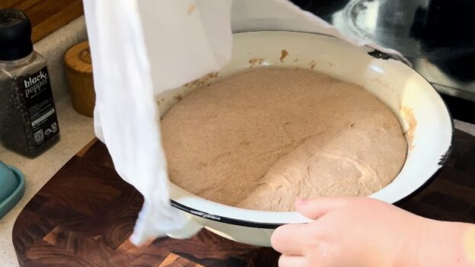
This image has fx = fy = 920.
physical length of the risen sourdough dough located at (280, 140):
26.2 cm
lens-to-black plastic shaker cap located at (7, 34) distance:
99.5 cm
distance between the white ceramic bowl located at (346, 68) and the black plastic shaker cap located at (7, 34):
39.1 cm
